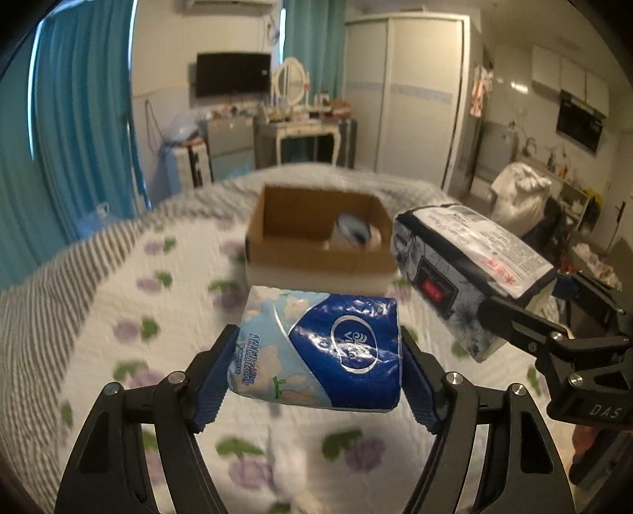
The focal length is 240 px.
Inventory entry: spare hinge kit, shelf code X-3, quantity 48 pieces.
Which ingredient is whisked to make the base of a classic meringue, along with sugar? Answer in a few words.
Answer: Egg whites
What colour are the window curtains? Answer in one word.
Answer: Teal
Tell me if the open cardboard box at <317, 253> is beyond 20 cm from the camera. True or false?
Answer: true
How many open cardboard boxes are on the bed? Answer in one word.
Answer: One
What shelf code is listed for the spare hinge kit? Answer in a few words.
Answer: X-3
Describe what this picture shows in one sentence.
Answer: A black gripper holds a tissue pack above a bed with a floral cover, with an open cardboard box on it and a room with a wardrobe and a dressing table behind.
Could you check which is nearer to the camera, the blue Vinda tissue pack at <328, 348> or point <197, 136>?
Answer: the blue Vinda tissue pack at <328, 348>
